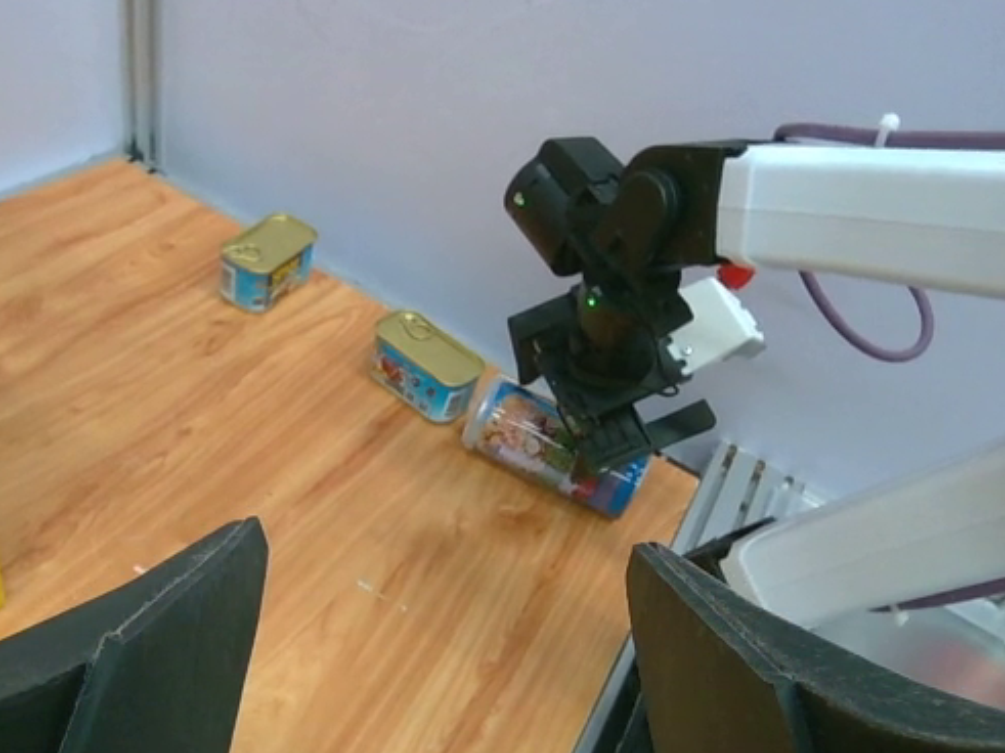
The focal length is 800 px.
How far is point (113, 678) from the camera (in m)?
0.083
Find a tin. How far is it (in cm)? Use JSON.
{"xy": [424, 367], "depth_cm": 67.4}
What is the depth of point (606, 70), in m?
0.648
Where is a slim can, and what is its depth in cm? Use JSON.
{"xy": [514, 428], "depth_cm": 64.0}
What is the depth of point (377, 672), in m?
0.523
